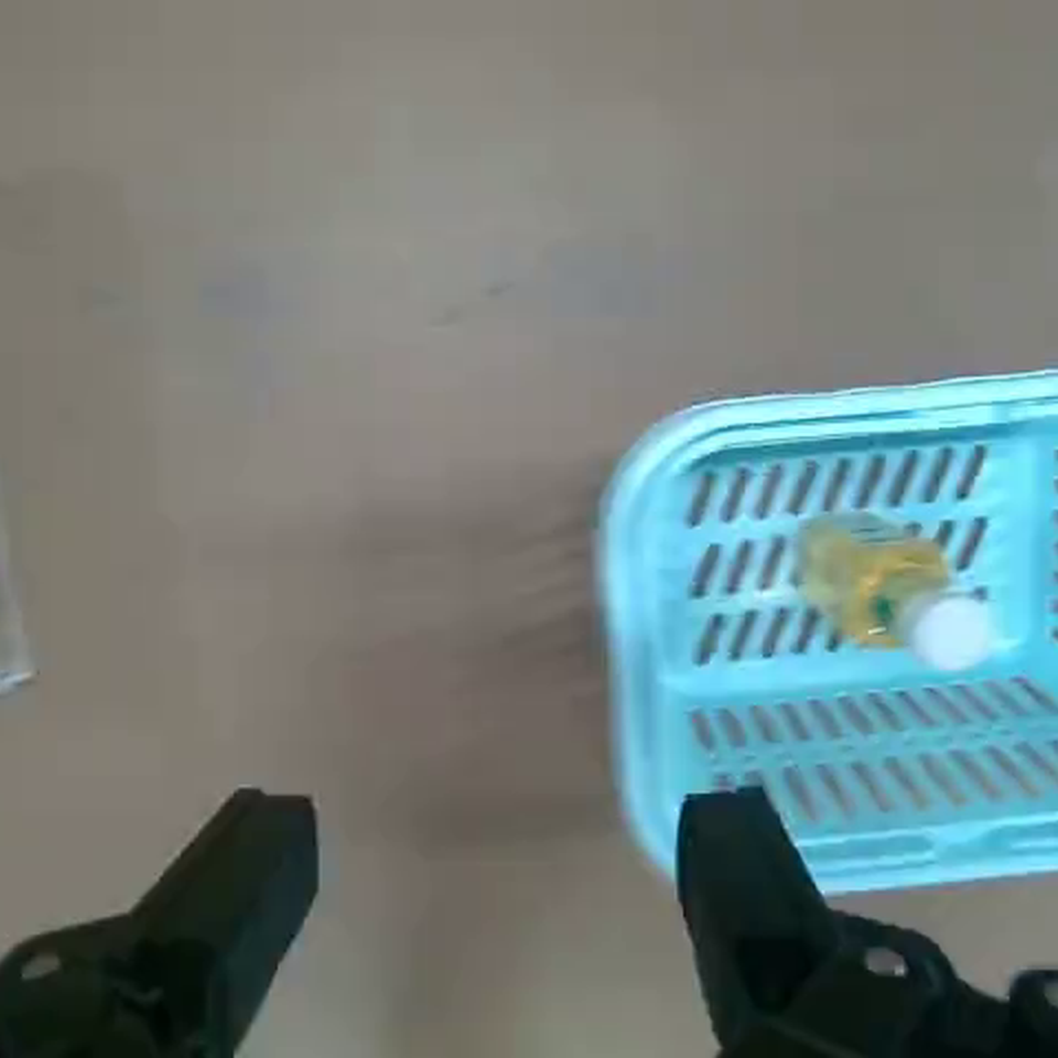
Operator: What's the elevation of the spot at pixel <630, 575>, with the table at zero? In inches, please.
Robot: It's 7 inches up.
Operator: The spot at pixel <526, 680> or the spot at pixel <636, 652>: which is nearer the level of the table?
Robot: It's the spot at pixel <526, 680>.
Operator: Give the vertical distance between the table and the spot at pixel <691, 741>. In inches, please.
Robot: Its height is 2 inches.
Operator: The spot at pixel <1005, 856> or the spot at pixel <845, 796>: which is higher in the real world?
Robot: It's the spot at pixel <1005, 856>.
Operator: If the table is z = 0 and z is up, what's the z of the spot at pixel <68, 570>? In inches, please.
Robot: Its height is 0 inches.
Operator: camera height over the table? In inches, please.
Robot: The camera is at 21 inches.
